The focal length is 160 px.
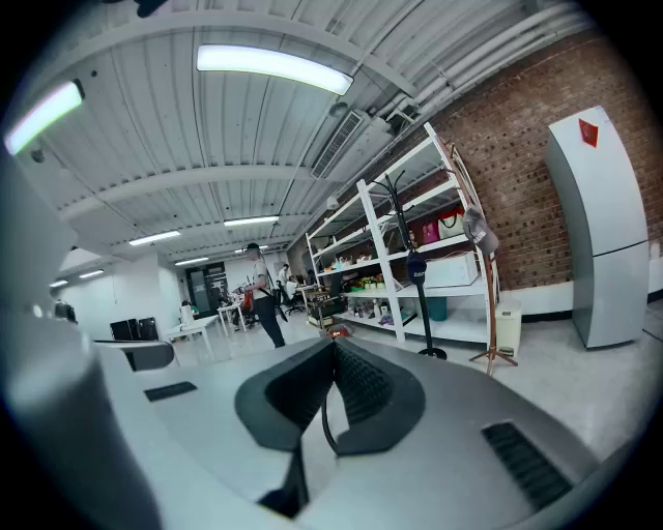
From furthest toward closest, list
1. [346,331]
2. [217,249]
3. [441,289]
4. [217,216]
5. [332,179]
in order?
1. [217,249]
2. [217,216]
3. [332,179]
4. [346,331]
5. [441,289]

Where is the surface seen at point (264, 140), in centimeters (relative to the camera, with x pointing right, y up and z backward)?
(-92.6, 165.5, -174.3)

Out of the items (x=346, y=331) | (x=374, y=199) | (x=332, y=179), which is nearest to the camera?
(x=346, y=331)

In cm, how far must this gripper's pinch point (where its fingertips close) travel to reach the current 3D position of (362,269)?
302.1

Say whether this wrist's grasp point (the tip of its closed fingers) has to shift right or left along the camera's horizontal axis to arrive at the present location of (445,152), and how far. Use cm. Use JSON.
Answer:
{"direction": "right", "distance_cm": 79.0}

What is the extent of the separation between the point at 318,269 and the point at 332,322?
1.298 m

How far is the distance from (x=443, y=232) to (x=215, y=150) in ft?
9.378

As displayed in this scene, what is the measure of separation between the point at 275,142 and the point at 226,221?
6.599ft

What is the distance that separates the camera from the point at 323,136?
1.968 m

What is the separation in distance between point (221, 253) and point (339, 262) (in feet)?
16.709

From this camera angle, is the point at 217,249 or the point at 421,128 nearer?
the point at 421,128

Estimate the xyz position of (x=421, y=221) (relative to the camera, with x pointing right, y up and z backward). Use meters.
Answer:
(1.175, 0.525, -1.881)

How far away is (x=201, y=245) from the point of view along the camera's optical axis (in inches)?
180.10

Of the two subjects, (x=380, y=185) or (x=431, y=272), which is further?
(x=380, y=185)

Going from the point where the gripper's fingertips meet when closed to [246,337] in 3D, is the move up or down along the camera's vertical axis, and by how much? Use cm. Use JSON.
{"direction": "down", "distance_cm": 175.5}

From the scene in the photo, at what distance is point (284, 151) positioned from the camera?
207.4cm

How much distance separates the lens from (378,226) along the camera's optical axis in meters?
1.770

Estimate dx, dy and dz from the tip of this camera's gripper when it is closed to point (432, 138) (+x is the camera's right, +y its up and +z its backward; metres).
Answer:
(0.845, 1.078, -0.870)

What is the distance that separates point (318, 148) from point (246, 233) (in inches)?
153.02

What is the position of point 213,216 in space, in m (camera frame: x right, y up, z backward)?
(-2.849, 1.056, -3.185)

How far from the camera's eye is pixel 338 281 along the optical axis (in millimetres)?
2500

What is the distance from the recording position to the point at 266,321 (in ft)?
6.876

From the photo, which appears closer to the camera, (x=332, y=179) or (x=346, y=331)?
(x=346, y=331)

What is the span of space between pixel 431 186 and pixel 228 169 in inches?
112.12

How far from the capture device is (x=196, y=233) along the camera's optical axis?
3.392m

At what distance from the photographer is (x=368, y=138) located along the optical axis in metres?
1.749

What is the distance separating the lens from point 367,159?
2262mm
